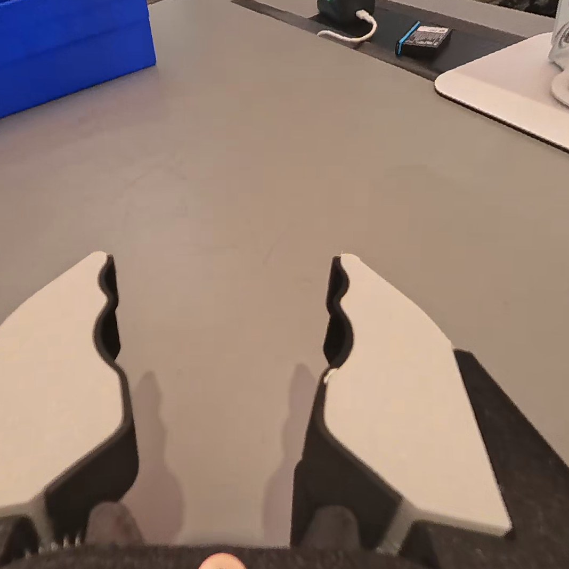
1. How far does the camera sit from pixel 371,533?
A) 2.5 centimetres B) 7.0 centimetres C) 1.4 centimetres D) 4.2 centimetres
B) 7.0 centimetres
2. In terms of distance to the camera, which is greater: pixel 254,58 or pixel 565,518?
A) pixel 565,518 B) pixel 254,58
B) pixel 254,58
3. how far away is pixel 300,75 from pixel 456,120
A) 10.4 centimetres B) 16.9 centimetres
B) 16.9 centimetres
